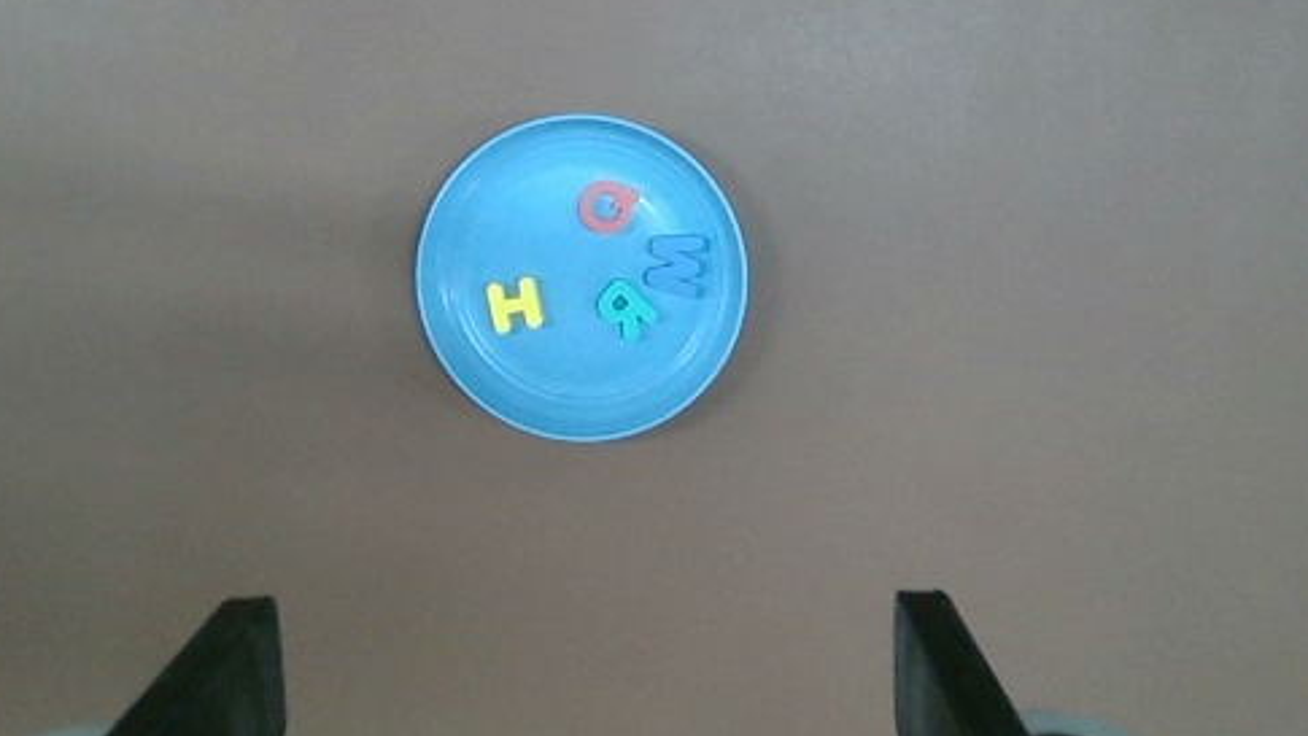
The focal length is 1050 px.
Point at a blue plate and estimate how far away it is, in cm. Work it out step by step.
Position in the image: (583, 262)
Opposite edges: (416, 279), (745, 279)
Size in the image = 745 - 416 = 329 px
Real size ~ 19.7 cm
Distance from the camera = focal length * real size / size in the image = 1050 * 19.7 / 329 = 62.9 cm
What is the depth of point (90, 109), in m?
0.64
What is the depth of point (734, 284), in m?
0.63
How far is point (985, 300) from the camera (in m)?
0.64
